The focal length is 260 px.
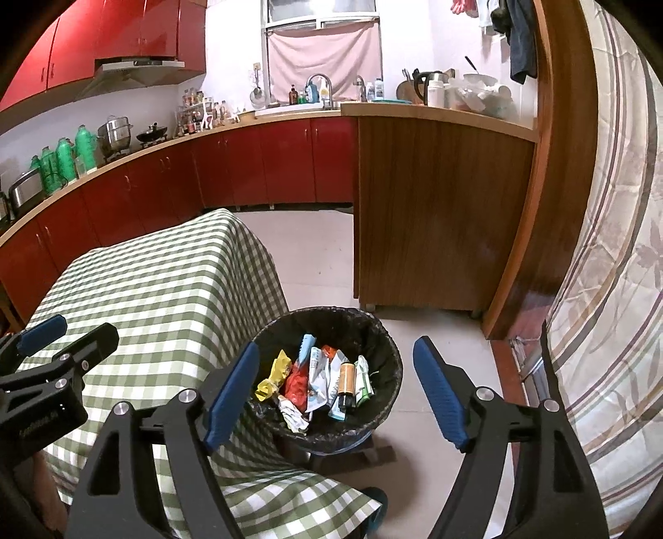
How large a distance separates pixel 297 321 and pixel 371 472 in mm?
497

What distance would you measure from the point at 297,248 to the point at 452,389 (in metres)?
1.461

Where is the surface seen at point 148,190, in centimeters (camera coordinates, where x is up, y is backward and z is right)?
(60.7, -132.0, -128.4)

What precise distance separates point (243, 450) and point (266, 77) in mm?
2630

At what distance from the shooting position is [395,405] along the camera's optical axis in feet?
2.293

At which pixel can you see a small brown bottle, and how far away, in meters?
[346,379], 0.346 meters

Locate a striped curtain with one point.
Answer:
(613,270)

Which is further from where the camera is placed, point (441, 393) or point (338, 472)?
point (338, 472)

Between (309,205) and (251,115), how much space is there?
102.7 cm

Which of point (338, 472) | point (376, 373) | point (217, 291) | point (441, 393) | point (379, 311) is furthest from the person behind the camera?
point (379, 311)

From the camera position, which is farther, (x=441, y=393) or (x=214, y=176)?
(x=214, y=176)

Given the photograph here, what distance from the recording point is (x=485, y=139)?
534mm

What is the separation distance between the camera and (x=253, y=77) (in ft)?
5.603

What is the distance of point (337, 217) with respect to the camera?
5.931 ft

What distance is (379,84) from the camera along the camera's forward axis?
1701mm

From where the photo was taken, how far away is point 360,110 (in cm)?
55.0

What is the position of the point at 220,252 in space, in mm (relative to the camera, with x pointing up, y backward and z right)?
(42, -377, -184)

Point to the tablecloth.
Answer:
[158,290]

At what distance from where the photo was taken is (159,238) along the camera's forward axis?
1.405ft

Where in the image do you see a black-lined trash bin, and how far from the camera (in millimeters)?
(385, 353), 359 millimeters

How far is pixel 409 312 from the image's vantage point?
1.019m
